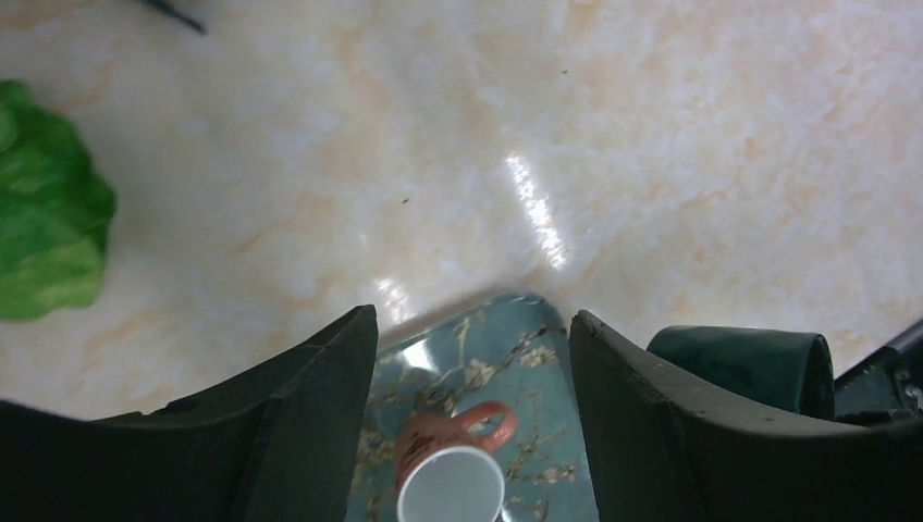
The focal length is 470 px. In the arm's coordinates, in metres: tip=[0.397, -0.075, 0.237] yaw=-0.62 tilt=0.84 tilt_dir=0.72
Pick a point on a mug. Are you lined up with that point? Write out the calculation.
Mug: at (450, 479)
Going straight down, the gripper lands at: (399, 269)
Gap right in the image ≈ 0.025 m
Gap up in the image ≈ -0.131 m
Image right, in the arm's axes = (cos(yaw), sin(yaw)) = (cos(-0.62), sin(-0.62)) = (0.814, -0.581)
Image up, in the arm's axes = (-sin(yaw), cos(yaw)) = (0.581, 0.814)
Move = gap right · image right + gap up · image up = 0.025 · (0.814, -0.581) + (-0.131) · (0.581, 0.814) = (-0.056, -0.121) m
Target = tip + move = (0.397, -0.075) + (-0.056, -0.121) = (0.341, -0.196) m
Length of the move = √((-0.056)² + (-0.121)²) = 0.133 m
Lined up (within 0.02 m)? 0.133 ≥ 0.02, so no
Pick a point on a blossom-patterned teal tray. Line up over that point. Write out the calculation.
Blossom-patterned teal tray: at (491, 353)
Going straight down, the gripper lands at: (399, 269)
Gap right in the image ≈ 0.074 m
Gap up in the image ≈ -0.069 m
Image right, in the arm's axes = (cos(yaw), sin(yaw)) = (cos(-0.62), sin(-0.62)) = (0.814, -0.581)
Image up, in the arm's axes = (-sin(yaw), cos(yaw)) = (0.581, 0.814)
Move = gap right · image right + gap up · image up = 0.074 · (0.814, -0.581) + (-0.069) · (0.581, 0.814) = (0.020, -0.099) m
Target = tip + move = (0.397, -0.075) + (0.020, -0.099) = (0.417, -0.174) m
Length of the move = √(0.020² + (-0.099)²) = 0.101 m
Lined up before the move (within 0.02 m)? 0.101 ≥ 0.02, so no
